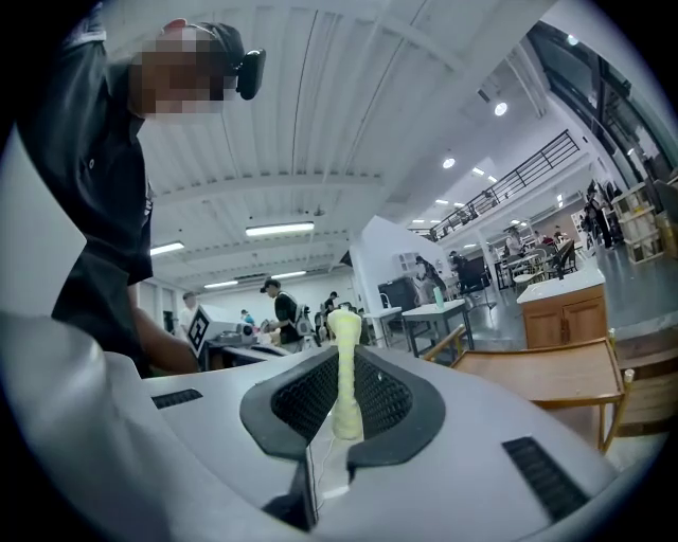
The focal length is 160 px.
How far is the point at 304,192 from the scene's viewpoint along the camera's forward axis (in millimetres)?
2305

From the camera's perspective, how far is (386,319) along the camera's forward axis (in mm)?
2785

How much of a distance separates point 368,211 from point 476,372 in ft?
9.573

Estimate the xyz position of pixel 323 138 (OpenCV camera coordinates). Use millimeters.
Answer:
(-260, -1491, 1495)

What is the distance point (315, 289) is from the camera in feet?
16.673

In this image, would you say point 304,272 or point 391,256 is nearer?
point 391,256

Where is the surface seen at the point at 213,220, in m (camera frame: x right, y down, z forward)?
(-2.293, -0.850, 2.221)

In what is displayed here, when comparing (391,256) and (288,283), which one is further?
(288,283)

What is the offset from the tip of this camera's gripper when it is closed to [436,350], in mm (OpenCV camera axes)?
(380, 283, 463)

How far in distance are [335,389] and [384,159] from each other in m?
2.577

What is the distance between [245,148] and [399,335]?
3785mm

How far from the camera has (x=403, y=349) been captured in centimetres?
257.9

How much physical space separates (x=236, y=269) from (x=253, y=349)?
5310mm

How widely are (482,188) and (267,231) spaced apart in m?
7.422

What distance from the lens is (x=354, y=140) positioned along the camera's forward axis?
5.272 ft

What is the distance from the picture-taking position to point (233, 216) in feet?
7.594

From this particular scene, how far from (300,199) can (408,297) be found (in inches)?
105.42

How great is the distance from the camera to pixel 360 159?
1.935 metres

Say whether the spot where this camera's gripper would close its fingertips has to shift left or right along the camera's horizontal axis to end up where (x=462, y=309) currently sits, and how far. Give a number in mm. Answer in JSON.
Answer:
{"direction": "right", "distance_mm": 1231}

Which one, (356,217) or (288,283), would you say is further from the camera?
(288,283)

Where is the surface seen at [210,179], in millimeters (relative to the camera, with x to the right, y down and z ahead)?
(-1699, -1131, 1472)

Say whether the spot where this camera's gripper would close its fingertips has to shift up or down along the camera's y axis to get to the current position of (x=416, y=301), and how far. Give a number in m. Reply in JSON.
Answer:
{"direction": "down", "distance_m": 0.585}

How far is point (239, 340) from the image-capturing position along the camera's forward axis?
0.212 m

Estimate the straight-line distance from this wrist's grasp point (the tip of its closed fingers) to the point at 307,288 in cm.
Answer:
510.3

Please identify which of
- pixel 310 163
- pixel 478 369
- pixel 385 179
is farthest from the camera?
pixel 385 179

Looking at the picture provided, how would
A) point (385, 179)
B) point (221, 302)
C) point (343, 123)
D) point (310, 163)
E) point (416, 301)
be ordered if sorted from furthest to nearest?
1. point (221, 302)
2. point (416, 301)
3. point (385, 179)
4. point (310, 163)
5. point (343, 123)

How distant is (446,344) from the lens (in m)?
0.603
